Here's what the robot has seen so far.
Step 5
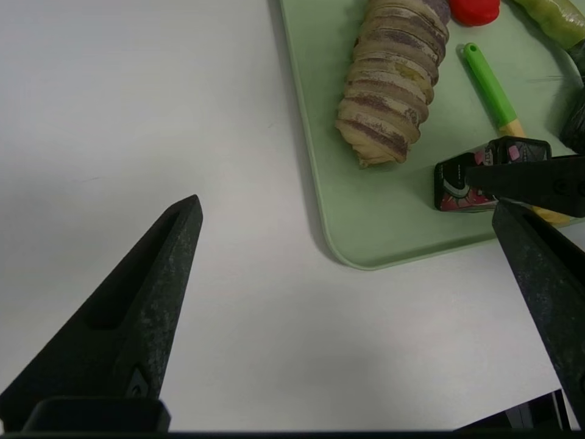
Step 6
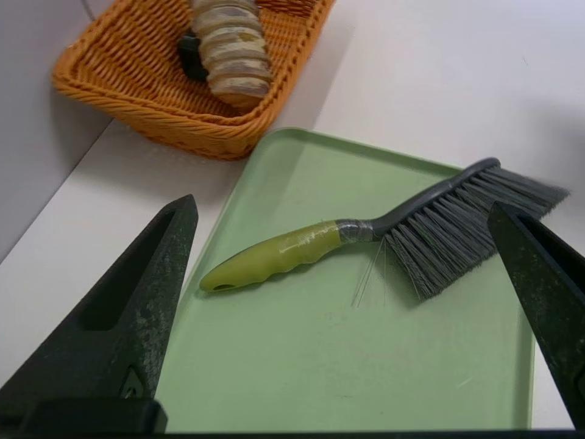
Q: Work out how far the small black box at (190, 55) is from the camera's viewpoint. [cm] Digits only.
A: 39.5
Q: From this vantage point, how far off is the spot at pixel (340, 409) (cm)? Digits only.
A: 27.6
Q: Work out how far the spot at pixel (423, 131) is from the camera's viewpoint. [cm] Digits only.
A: 39.8
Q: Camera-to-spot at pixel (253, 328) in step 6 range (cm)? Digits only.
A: 30.9
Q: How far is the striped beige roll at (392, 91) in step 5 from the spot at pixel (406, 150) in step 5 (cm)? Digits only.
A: 4.4
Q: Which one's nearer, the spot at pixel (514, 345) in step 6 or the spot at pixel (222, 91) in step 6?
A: spot at pixel (514, 345) in step 6
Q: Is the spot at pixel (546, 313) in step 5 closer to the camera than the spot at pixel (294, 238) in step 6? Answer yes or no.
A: yes
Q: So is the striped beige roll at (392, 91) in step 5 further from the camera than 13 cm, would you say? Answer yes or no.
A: yes
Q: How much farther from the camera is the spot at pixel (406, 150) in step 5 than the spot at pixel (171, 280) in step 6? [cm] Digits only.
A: 18.5
